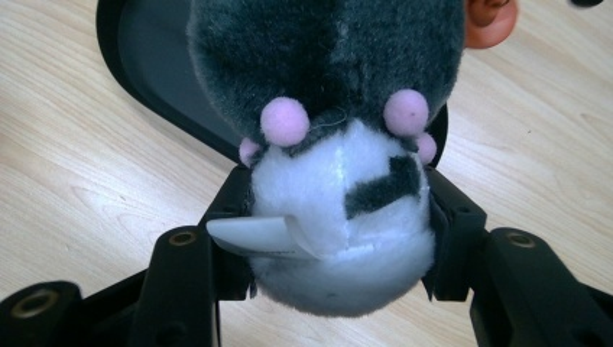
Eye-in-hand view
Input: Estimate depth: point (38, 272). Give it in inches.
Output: 10.3 inches
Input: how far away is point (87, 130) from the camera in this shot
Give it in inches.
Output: 10.5 inches
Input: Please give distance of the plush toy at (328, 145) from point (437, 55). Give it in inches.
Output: 1.3 inches
